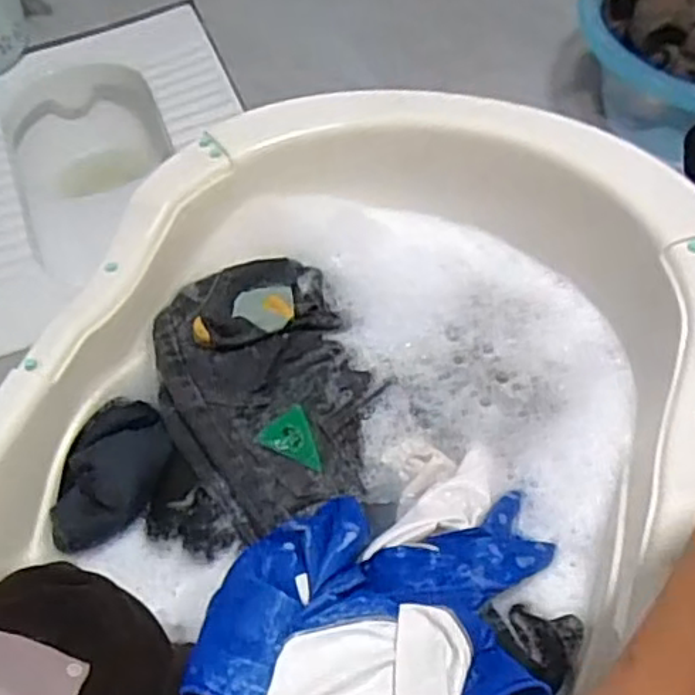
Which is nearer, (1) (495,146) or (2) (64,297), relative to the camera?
(1) (495,146)

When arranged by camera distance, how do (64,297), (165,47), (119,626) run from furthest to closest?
1. (165,47)
2. (64,297)
3. (119,626)

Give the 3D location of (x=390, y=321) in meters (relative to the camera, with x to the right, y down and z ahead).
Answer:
(0.039, -0.021, 0.738)

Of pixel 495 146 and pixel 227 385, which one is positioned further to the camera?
pixel 495 146

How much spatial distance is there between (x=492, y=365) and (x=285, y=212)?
243 millimetres

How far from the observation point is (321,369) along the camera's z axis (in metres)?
0.694

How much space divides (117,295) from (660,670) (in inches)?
20.40

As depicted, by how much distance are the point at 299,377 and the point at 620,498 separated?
278 mm

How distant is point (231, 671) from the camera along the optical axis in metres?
0.475

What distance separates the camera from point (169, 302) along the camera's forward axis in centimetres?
73.4

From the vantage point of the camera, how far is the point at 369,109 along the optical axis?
2.536ft

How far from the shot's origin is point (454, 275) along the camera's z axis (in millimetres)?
765

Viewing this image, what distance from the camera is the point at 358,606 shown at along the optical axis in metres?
0.514

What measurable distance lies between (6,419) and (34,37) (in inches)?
34.34

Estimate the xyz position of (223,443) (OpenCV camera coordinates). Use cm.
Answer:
(-10.3, 8.0, 64.6)

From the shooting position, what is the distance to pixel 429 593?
0.537 metres

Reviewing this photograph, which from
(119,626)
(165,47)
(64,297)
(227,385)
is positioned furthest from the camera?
(165,47)

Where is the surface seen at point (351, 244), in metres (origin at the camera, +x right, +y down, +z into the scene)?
(0.002, -0.094, 0.777)

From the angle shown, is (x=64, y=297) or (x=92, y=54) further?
(x=92, y=54)

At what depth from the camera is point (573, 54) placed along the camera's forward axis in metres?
1.149

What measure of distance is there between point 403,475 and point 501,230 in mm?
277

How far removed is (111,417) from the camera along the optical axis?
0.648m

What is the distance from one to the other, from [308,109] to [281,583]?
0.444 m
